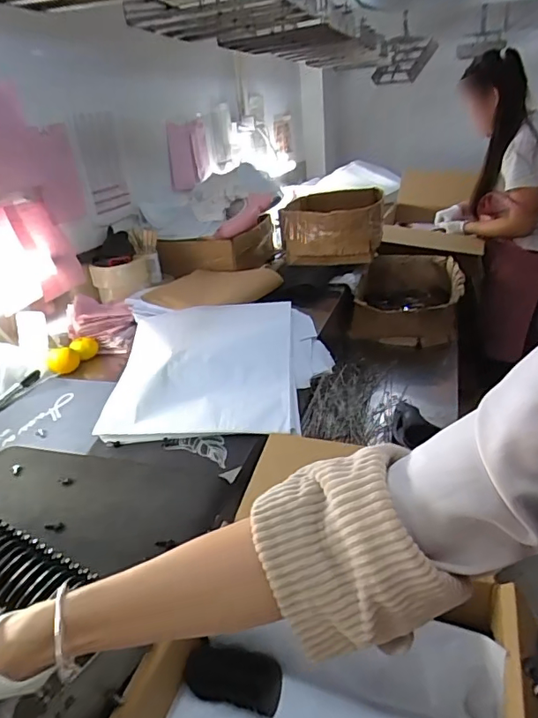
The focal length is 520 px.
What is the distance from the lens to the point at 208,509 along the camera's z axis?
2.099 ft

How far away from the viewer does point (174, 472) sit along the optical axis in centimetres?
70.5

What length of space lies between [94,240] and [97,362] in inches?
16.30

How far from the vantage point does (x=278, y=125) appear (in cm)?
266.3

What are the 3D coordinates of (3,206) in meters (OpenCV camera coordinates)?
(-0.537, -0.308, 1.045)

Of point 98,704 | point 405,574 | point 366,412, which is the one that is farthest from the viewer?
point 366,412

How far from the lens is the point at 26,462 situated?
0.759 m

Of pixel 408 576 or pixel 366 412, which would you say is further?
pixel 366 412

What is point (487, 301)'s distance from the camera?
1.798m

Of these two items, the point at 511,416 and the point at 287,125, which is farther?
the point at 287,125

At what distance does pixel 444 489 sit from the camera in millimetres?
297

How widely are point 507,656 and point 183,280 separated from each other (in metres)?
1.067

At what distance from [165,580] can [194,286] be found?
1.024 metres

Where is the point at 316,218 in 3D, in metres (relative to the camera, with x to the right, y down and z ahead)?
(0.128, -0.380, 1.395)

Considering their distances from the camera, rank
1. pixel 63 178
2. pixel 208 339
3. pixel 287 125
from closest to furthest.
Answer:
1. pixel 208 339
2. pixel 63 178
3. pixel 287 125

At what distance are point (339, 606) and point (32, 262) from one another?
101.9 cm

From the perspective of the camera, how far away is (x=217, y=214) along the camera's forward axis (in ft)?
4.893

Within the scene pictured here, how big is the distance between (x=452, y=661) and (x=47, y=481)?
54.2 centimetres

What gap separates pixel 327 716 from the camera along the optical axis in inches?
20.21

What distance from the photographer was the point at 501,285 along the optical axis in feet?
5.896

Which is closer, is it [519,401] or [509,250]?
[519,401]

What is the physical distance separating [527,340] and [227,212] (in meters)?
1.176

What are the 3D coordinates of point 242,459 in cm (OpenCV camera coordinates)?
(-3.8, 14.3, 72.9)
